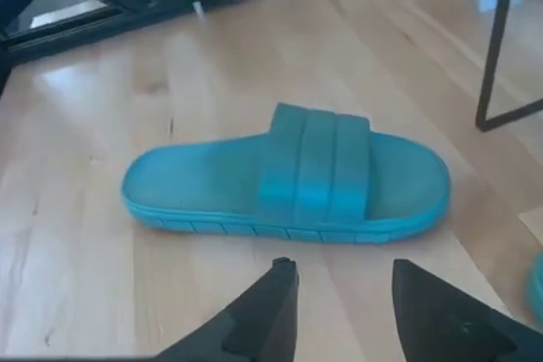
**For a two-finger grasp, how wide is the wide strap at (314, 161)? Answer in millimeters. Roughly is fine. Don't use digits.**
seventy-two millimetres

